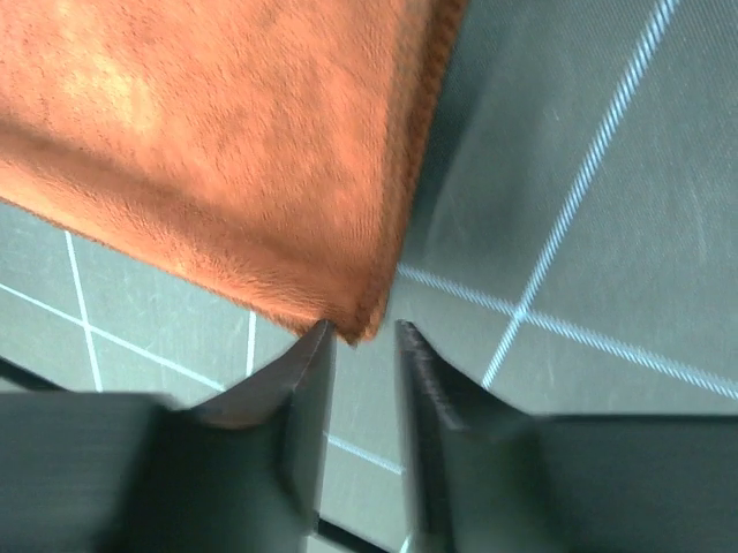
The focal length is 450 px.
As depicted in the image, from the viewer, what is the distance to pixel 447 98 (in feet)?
0.434

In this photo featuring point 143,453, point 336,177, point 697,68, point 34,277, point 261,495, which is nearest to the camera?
point 143,453

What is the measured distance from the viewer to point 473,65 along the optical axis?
0.412 feet

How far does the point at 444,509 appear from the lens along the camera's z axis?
6.3 centimetres

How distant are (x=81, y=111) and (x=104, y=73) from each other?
0.021m

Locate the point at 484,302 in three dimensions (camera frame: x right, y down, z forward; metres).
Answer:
(0.040, 0.009, 0.159)

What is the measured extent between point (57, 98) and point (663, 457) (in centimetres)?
21.2

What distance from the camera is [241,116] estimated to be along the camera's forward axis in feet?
0.477

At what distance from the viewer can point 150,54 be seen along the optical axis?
0.148m

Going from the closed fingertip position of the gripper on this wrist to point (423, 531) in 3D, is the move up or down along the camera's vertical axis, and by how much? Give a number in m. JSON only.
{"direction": "down", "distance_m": 0.030}

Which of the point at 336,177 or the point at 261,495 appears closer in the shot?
the point at 261,495

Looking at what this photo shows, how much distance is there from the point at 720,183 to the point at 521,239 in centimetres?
5.3

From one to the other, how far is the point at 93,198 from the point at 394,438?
0.162 metres

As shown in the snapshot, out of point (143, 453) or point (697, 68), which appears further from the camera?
point (697, 68)

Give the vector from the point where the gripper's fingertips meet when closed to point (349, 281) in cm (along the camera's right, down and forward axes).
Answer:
(-0.5, -1.6, 1.1)

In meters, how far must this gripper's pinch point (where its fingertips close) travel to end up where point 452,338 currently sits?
0.041

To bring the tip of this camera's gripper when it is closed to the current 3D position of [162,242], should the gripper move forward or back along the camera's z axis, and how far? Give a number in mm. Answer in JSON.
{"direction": "forward", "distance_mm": 20}

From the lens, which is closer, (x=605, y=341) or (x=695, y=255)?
(x=695, y=255)

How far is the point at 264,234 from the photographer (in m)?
0.165

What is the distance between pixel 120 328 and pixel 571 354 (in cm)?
22.7

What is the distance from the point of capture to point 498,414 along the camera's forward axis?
0.076 m

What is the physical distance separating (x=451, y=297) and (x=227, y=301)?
0.104 m

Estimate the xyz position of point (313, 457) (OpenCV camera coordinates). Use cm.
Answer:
(-1.4, 4.3, 10.7)

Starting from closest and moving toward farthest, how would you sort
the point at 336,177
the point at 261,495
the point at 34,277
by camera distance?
the point at 261,495 → the point at 336,177 → the point at 34,277

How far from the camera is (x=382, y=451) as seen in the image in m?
0.217

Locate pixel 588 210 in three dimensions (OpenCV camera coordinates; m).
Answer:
(0.064, -0.019, 0.133)

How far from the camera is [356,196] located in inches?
5.68
